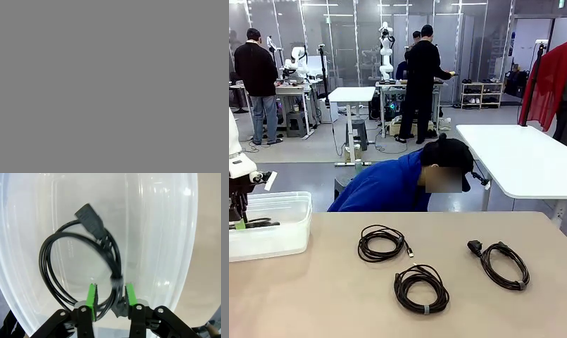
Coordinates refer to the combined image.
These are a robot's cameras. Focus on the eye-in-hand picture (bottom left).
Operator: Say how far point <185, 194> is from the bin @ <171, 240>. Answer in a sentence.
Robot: As the crow flies, point <185, 194> to the bin @ <171, 240> is 90 millimetres.
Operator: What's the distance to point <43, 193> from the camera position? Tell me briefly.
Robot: The depth at point <43, 193> is 172 millimetres.
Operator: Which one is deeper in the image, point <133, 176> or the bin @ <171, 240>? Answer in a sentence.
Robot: Of the pair the bin @ <171, 240> and point <133, 176>, the one farther out is the bin @ <171, 240>.
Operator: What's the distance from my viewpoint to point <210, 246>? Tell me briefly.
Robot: Looking through the camera, point <210, 246> is about 230 millimetres away.
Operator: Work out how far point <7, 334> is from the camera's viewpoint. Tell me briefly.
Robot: Measured from the camera, point <7, 334> is 798 millimetres away.
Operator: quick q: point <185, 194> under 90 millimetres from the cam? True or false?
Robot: false
